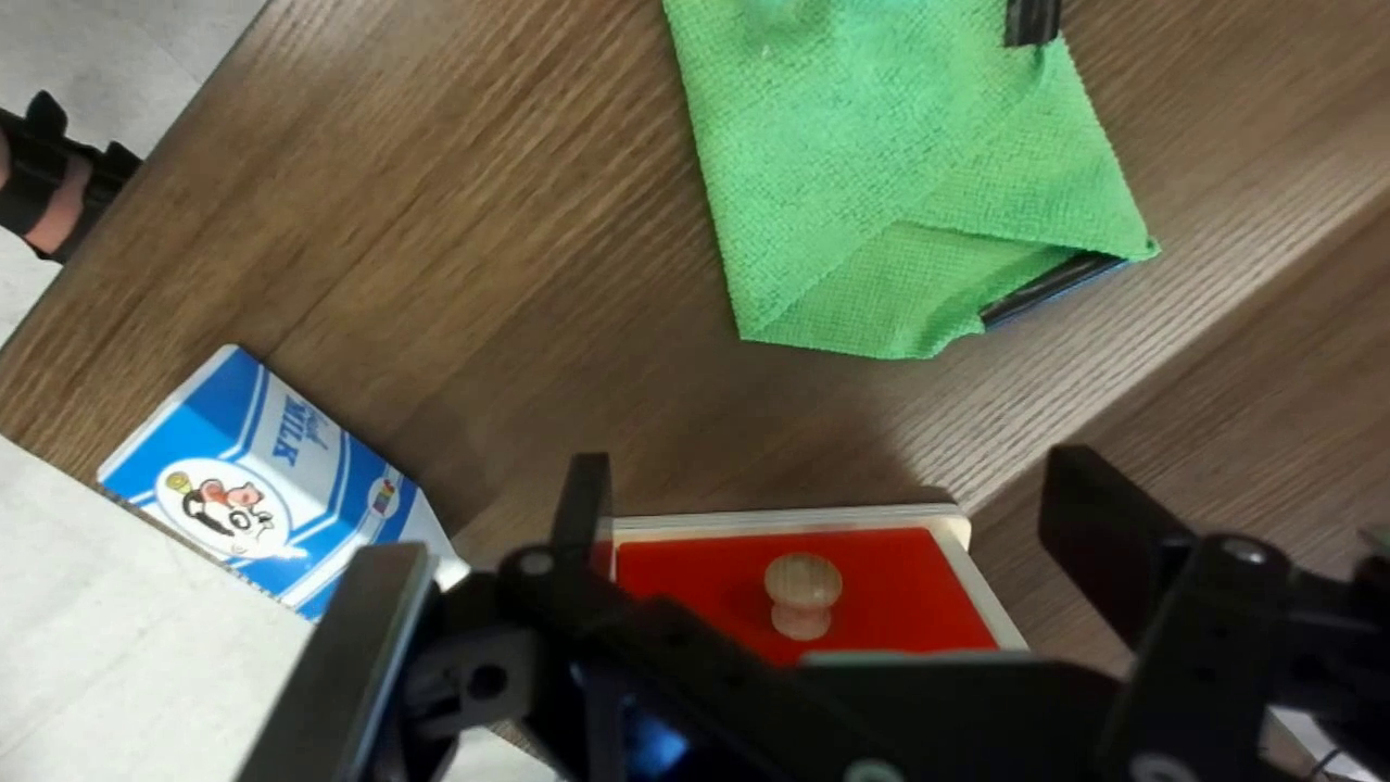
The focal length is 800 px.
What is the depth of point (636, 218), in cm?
25.3
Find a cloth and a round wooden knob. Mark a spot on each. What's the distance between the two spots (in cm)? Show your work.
Cloth: at (914, 180), depth ≈ 24.3 cm
Round wooden knob: at (804, 582), depth ≈ 24.7 cm
Gap across the image ≈ 12.8 cm
Depth gap = 24.7 - 24.3 = 0.4 cm
Distance = sqrt(gap across the image^2 + depth gap^2) = sqrt(12.8^2 + 0.4^2) = 12.8 cm
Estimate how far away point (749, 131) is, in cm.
23.2
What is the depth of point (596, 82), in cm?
23.5
